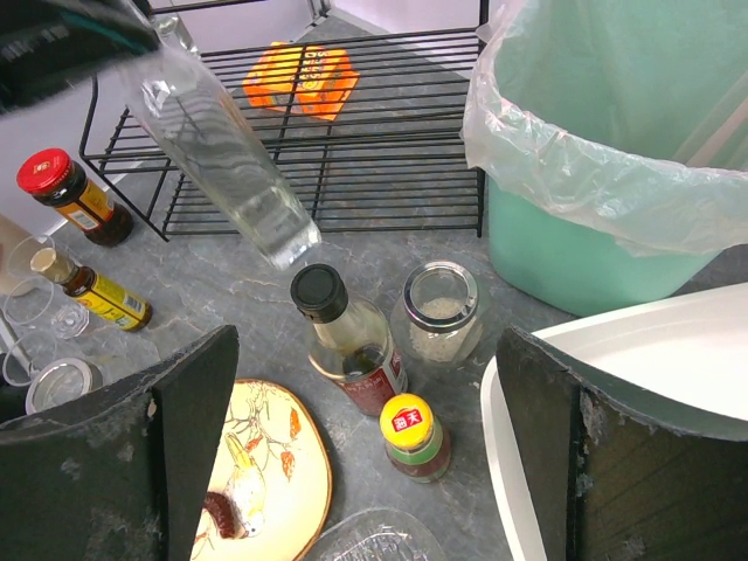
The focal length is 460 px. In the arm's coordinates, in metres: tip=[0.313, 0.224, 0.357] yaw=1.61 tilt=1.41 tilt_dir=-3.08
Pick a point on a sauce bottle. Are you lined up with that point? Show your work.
Sauce bottle: at (354, 351)
Going straight down, the gripper lands at: (406, 432)
Gap right in the picture ≈ -0.034 m
Gap up in the picture ≈ 0.057 m
Picture right, in the arm's axes = (cos(yaw), sin(yaw)) = (cos(1.61), sin(1.61)) = (-0.039, 0.999)
Picture up, in the arm's axes = (-sin(yaw), cos(yaw)) = (-0.999, -0.039)
Move = gap right * picture right + gap up * picture up = -0.034 * (-0.039, 0.999) + 0.057 * (-0.999, -0.039) = (-0.056, -0.036) m
Target = tip + move = (0.313, 0.224) + (-0.056, -0.036) = (0.257, 0.188) m
Length of the move = sqrt((-0.056)^2 + (-0.036)^2) = 0.067 m
Lined up (within 0.02 m)? 0.067 >= 0.02, so no
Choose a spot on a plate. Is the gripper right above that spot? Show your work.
Plate: at (271, 468)
Going straight down, the gripper lands at: (406, 432)
Gap right in the picture ≈ -0.153 m
Gap up in the picture ≈ 0.008 m, after correcting for the viewing angle (in raw pixels, the point is below the landing spot)
Picture right, in the arm's axes = (cos(yaw), sin(yaw)) = (cos(1.61), sin(1.61)) = (-0.039, 0.999)
Picture up, in the arm's axes = (-sin(yaw), cos(yaw)) = (-0.999, -0.039)
Move = gap right * picture right + gap up * picture up = -0.153 * (-0.039, 0.999) + 0.008 * (-0.999, -0.039) = (-0.002, -0.153) m
Target = tip + move = (0.313, 0.224) + (-0.002, -0.153) = (0.311, 0.071) m
Length of the move = sqrt((-0.002)^2 + (-0.153)^2) = 0.153 m
Lined up (within 0.02 m)? 0.153 >= 0.02, so no
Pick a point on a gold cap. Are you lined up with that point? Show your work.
Gold cap: at (50, 263)
Going straight down, the gripper lands at: (406, 432)
Gap right in the picture ≈ -0.345 m
Gap up in the picture ≈ 0.183 m
Picture right, in the arm's axes = (cos(yaw), sin(yaw)) = (cos(1.61), sin(1.61)) = (-0.039, 0.999)
Picture up, in the arm's axes = (-sin(yaw), cos(yaw)) = (-0.999, -0.039)
Move = gap right * picture right + gap up * picture up = -0.345 * (-0.039, 0.999) + 0.183 * (-0.999, -0.039) = (-0.169, -0.352) m
Target = tip + move = (0.313, 0.224) + (-0.169, -0.352) = (0.144, -0.128) m
Length of the move = sqrt((-0.169)^2 + (-0.352)^2) = 0.390 m
Lined up (within 0.02 m)? 0.390 >= 0.02, so no
